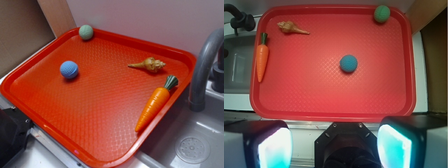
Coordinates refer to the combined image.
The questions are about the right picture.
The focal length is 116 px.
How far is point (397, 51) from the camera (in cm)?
29.6
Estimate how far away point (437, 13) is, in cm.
20.2
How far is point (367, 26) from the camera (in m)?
0.30
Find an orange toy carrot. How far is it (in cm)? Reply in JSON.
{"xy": [262, 57], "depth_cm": 28.6}
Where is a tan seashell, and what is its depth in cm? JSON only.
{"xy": [290, 28], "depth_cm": 29.7}
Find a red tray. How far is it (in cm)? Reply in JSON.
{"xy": [311, 97], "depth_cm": 28.9}
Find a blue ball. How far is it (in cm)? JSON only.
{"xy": [348, 63], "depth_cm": 26.3}
